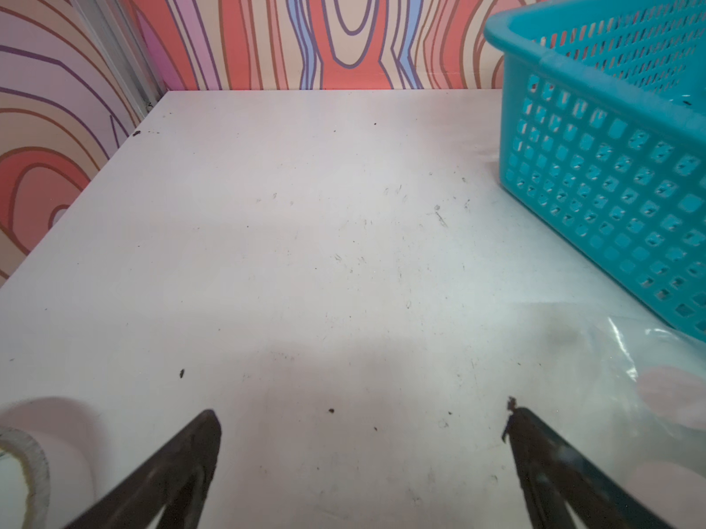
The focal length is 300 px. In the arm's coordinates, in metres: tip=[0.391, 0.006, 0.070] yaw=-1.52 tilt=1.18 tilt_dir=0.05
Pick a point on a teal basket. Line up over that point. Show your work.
Teal basket: pixel (642, 155)
Going straight down, the gripper lands at: (362, 461)
Offset right in the image ≈ 0.134 m
Offset up in the image ≈ 0.103 m
Image right, in the arm's axes = (cos(yaw), sin(yaw)) = (cos(-1.52), sin(-1.52)) = (0.051, -0.999)
Image up, in the arm's axes = (-sin(yaw), cos(yaw)) = (0.999, 0.051)
Move = offset right · image right + offset up · image up = 0.134 · (0.051, -0.999) + 0.103 · (0.999, 0.051) = (0.110, -0.129) m
Target = tip + move = (0.391, 0.006) + (0.110, -0.129) = (0.501, -0.123) m
Length of the move = √(0.110² + (-0.129)²) = 0.170 m
Lined up to begin with (within 0.02 m)? 0.170 ≥ 0.02, so no
